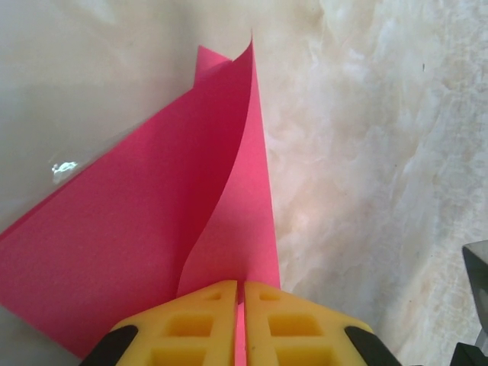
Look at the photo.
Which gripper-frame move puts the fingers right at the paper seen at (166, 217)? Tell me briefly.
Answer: 0.020 m to the left, 0.029 m up and 0.001 m back in the gripper frame.
